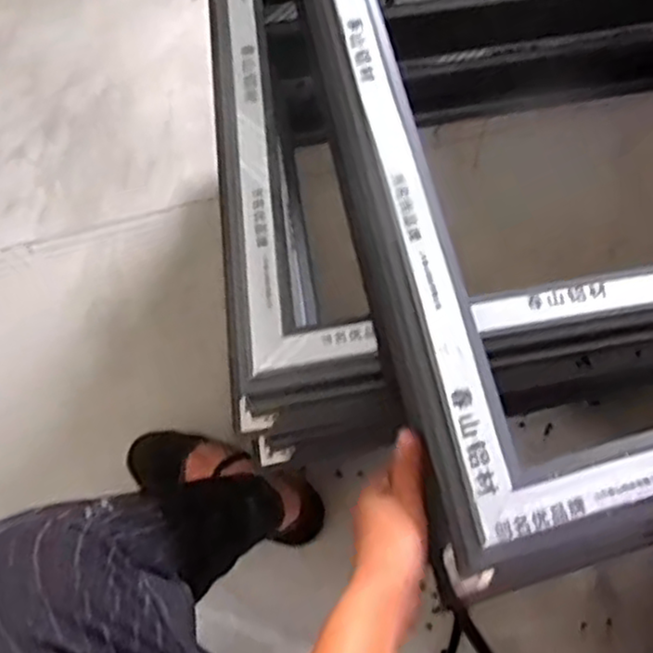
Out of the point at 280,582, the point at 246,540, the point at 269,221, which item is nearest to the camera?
the point at 269,221

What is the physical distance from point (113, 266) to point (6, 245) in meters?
0.15

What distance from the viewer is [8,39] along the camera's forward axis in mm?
1269

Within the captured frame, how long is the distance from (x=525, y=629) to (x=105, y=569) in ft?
1.79

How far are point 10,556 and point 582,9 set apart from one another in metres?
1.06

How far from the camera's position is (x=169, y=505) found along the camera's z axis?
655mm

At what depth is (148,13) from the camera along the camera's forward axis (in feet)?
3.99

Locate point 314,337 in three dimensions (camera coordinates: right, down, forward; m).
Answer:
(-0.004, 0.003, 0.593)

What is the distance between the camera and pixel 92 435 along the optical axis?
105.0cm

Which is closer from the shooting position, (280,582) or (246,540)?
(246,540)

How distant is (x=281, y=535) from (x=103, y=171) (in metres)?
0.63

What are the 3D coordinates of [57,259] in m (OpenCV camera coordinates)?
(-0.377, -0.112, 1.094)

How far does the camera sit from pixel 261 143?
0.65 meters

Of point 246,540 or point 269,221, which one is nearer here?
point 269,221

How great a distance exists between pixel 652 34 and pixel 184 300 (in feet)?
2.73

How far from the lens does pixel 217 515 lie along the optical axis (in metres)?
0.71

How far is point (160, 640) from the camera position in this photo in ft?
1.63

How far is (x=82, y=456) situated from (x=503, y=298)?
2.224 feet

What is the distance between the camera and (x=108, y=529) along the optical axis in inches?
22.00

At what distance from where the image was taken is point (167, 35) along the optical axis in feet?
3.90

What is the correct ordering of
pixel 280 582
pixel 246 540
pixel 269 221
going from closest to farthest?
pixel 269 221 < pixel 246 540 < pixel 280 582

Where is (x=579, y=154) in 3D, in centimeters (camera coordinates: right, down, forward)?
(41.2, -28.2, 105.3)
